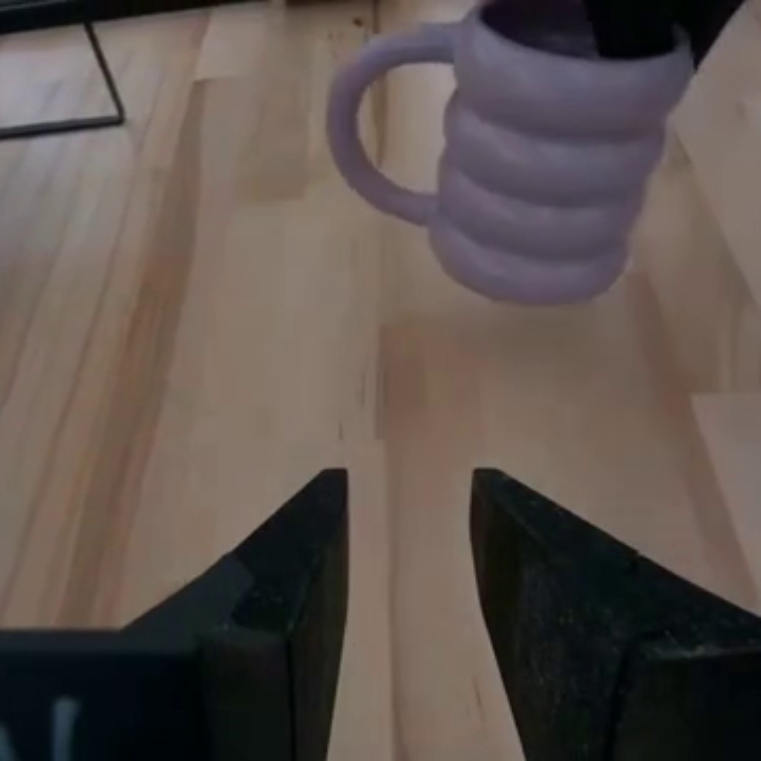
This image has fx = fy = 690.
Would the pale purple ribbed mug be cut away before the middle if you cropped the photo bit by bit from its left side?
no
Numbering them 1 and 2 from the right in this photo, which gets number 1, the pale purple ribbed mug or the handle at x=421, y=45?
the pale purple ribbed mug
